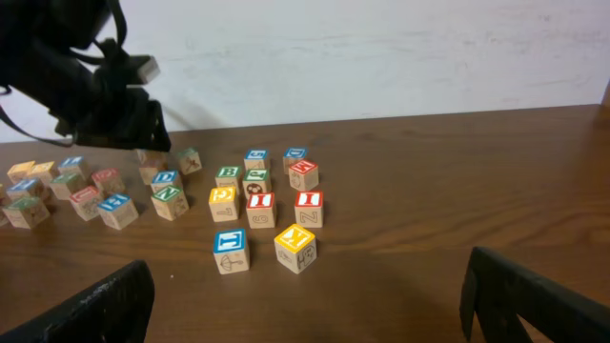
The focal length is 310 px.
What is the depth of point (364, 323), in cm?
25.6
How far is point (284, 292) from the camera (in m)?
0.288
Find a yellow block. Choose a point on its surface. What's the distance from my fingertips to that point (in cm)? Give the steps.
Where the fingertips would meet: at (301, 283), depth ≈ 9.5 cm
Yellow block: at (295, 237), depth ≈ 30.4 cm
Forward = object depth − fingertip depth = 30.4 − 9.5 = 20.9 cm
Right of the fingertips ≈ -0.6 cm
Down from the fingertips ≈ 3.2 cm
Total distance = √(forward² + right² + down²) = √(20.9² + (-0.6)² + 3.2²) = 21.2 cm
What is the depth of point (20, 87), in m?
0.272
